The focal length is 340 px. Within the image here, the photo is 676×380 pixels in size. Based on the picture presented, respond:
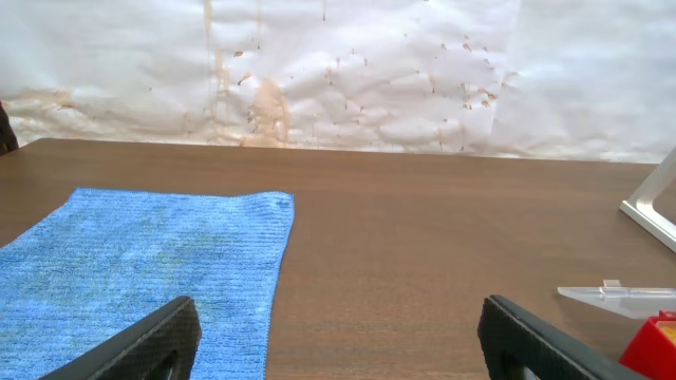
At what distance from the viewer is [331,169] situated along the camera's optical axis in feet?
1.821

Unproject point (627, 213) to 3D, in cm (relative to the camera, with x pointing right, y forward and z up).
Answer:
(40.2, 45.8, -3.0)

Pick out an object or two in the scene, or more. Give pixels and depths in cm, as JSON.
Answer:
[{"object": "red box", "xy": [657, 343], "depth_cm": 23.0}]

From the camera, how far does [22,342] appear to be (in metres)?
0.270

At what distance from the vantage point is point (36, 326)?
282mm

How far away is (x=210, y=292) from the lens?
0.320 meters

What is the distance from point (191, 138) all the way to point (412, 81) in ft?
1.329

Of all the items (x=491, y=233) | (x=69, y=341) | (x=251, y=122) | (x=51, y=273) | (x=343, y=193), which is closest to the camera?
(x=69, y=341)

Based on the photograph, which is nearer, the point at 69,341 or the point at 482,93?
the point at 69,341

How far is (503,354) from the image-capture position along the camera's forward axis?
0.255ft

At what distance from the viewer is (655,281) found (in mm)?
355

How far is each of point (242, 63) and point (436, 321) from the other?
482mm

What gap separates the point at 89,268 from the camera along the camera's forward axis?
1.120ft

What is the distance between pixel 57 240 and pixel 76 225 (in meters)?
0.028

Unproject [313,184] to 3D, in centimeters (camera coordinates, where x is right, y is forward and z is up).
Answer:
(-2.5, 51.0, 1.0)

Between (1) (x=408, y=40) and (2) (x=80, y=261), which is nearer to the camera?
(2) (x=80, y=261)

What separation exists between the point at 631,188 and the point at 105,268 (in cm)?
72.9

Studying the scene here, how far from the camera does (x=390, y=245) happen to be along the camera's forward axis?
394 mm
